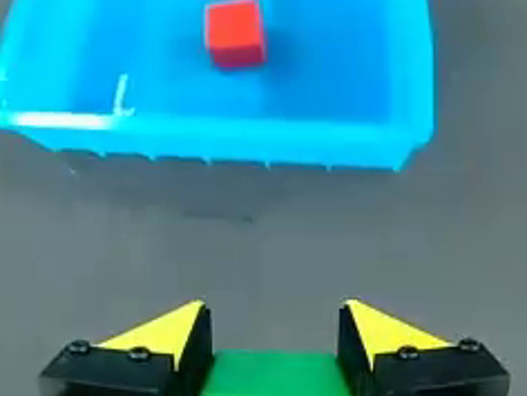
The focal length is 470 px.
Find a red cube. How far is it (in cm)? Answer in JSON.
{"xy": [235, 39], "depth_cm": 25.4}
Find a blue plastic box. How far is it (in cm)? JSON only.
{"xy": [106, 72], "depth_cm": 29.0}
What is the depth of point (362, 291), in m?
0.236
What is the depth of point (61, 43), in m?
0.276
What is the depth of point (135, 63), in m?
0.290
